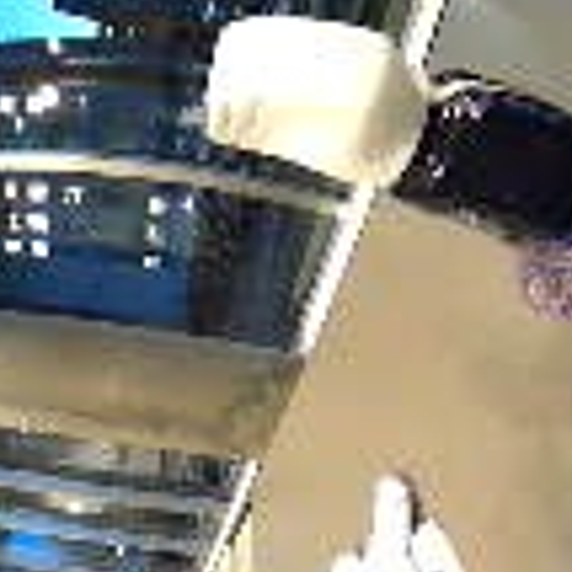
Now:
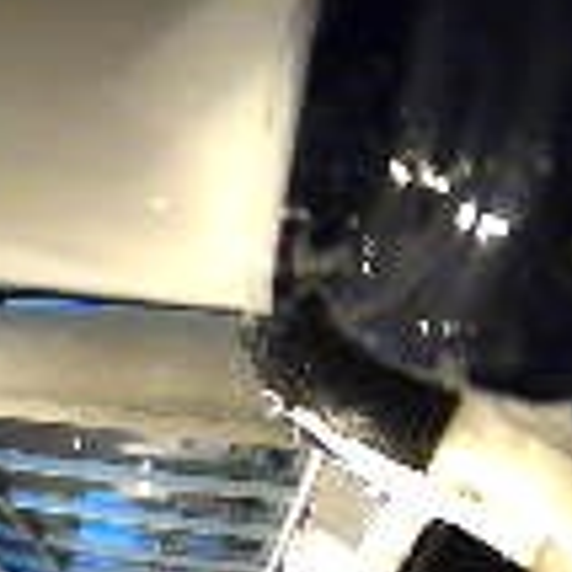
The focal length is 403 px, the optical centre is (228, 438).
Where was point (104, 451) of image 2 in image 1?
[42, 460]
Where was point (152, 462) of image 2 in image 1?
[88, 473]
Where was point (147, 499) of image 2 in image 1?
[80, 512]
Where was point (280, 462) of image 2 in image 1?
[214, 479]
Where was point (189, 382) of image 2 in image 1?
[137, 392]
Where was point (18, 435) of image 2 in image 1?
out of view
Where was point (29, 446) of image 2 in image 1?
out of view
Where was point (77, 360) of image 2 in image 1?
[32, 366]
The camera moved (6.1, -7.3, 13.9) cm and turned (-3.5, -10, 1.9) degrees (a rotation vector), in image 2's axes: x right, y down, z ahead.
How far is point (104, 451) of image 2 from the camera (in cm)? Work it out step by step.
Match in image 1: (42, 460)
Lens distortion: too large to triangulate
Depth ≈ 350.6 cm
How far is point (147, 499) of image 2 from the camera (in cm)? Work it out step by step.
Match in image 1: (80, 512)
Lens distortion: too large to triangulate
Depth ≈ 410.4 cm
